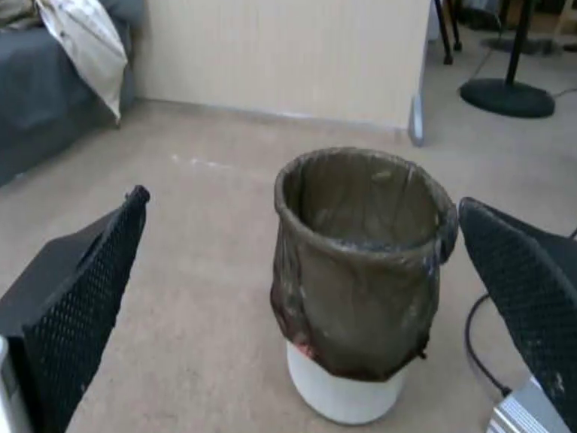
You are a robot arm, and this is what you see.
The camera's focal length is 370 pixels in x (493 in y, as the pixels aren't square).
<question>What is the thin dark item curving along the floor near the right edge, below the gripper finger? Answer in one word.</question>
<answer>Cable</answer>
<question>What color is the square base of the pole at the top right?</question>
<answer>The base of that pole is round, not square, and it is black.</answer>
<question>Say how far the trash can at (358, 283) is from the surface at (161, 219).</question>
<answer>0.653m</answer>
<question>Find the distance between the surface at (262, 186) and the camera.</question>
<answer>1.123m</answer>
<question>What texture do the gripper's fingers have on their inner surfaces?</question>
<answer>They have a black, mesh-like texture of small repeated dimples.</answer>
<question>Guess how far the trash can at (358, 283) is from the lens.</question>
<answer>0.458m</answer>
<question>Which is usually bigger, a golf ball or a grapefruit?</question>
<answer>A grapefruit</answer>
